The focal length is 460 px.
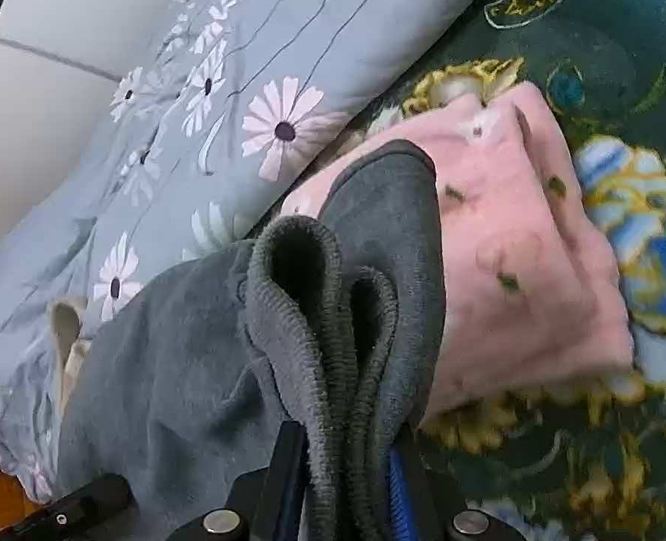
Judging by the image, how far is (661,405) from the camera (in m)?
0.234

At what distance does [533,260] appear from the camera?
0.257m

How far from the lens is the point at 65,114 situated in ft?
4.612

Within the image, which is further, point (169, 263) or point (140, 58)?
point (140, 58)

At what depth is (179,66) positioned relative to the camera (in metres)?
0.823

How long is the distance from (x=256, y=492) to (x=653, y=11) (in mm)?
445

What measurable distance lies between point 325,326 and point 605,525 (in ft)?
0.915

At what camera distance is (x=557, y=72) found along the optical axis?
0.340m

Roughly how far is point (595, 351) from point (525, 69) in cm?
26.3

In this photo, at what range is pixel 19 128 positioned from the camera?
136.5cm

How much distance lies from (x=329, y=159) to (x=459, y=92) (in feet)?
0.553

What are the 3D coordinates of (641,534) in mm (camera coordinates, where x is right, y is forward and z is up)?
(208, 216, -173)

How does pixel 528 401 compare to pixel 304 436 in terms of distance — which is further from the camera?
pixel 528 401

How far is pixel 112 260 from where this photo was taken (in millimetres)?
790

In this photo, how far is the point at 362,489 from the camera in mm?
96

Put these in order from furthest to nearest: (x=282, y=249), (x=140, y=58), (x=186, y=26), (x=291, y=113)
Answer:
(x=140, y=58), (x=186, y=26), (x=291, y=113), (x=282, y=249)

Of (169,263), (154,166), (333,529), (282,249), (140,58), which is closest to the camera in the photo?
(333,529)

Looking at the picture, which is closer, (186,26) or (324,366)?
(324,366)

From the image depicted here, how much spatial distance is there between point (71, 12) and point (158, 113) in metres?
0.791

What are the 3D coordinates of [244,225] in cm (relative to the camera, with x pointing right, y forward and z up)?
(-10.9, 55.6, 5.6)

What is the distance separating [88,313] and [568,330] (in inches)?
33.42

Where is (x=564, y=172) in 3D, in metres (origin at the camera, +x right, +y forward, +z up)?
(0.162, 0.288, 0.071)

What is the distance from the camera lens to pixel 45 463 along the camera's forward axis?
3.128 feet
